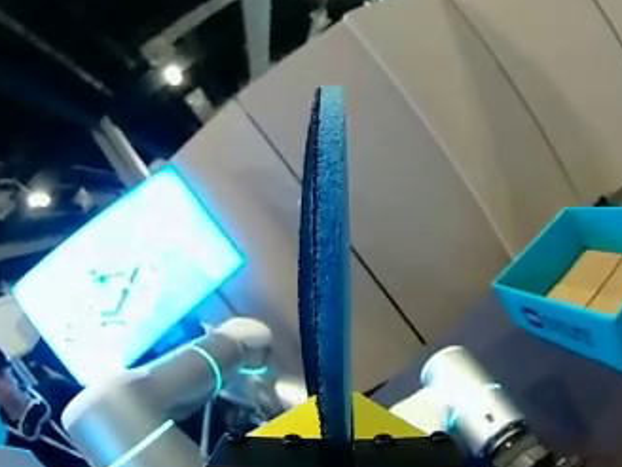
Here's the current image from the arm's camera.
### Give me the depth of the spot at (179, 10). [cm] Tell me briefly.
The estimated depth of the spot at (179, 10) from the camera is 442.4 cm.

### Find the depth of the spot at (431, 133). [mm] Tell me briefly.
Measured from the camera, the spot at (431, 133) is 1890 mm away.

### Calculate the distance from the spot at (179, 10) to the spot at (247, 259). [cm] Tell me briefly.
The real-world distance between the spot at (179, 10) and the spot at (247, 259) is approximately 403.9 cm.

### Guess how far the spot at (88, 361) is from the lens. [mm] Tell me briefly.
The spot at (88, 361) appears at a camera distance of 1573 mm.

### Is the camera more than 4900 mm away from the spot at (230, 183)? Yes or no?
No

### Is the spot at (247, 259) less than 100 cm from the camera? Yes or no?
No

